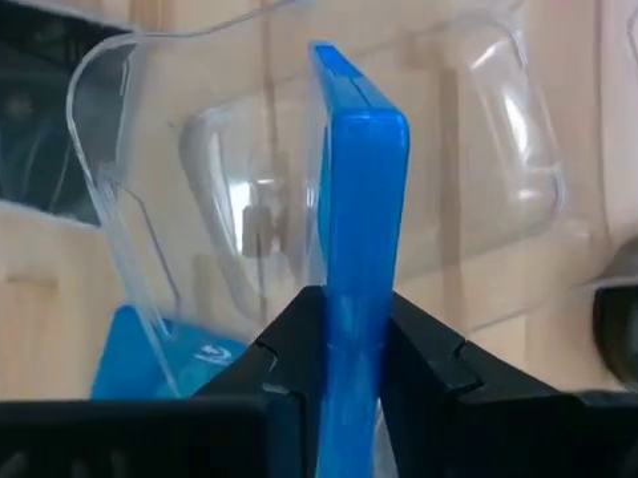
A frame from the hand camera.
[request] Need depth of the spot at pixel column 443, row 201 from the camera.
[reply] About 11.0 in from the camera.
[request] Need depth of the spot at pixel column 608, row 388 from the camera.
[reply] About 11.7 in from the camera.
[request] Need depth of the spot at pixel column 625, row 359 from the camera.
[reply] About 11.0 in from the camera.
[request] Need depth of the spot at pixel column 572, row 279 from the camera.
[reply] About 11.4 in from the camera.
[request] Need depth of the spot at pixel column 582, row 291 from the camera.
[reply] About 11.4 in from the camera.
